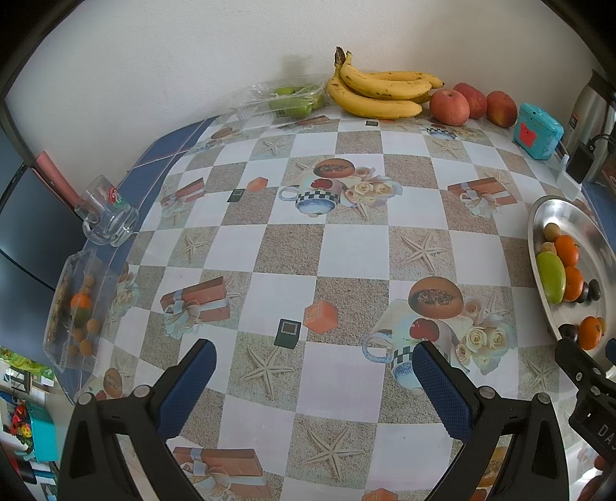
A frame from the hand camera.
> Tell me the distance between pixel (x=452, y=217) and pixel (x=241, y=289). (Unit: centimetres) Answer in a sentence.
Measured point to point, pixel (x=452, y=217) and pixel (x=241, y=289) are 23.8 centimeters apart.
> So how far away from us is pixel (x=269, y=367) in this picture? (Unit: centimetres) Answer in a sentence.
The camera sees pixel (x=269, y=367) at a depth of 18.9 centimeters.
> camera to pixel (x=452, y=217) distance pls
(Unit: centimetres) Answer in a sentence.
From the lens, pixel (x=452, y=217) is about 22.2 centimeters away.
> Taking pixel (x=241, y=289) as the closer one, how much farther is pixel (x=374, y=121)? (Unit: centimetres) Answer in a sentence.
The additional distance from the camera to pixel (x=374, y=121), beyond pixel (x=241, y=289), is 9.9 centimeters.
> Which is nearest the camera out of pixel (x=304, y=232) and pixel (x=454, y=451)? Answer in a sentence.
Between pixel (x=304, y=232) and pixel (x=454, y=451), the one that comes first in depth is pixel (x=454, y=451).
